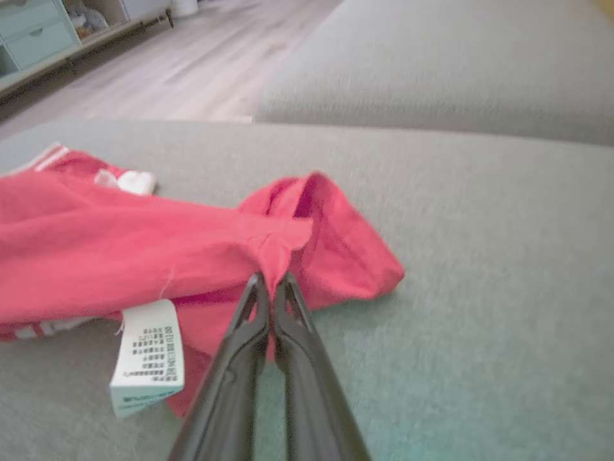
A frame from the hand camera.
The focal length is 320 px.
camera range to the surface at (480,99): 410 millimeters
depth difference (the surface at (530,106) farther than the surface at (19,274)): 251 millimeters
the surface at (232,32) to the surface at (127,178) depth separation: 1970 millimeters
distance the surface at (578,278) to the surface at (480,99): 312 millimeters
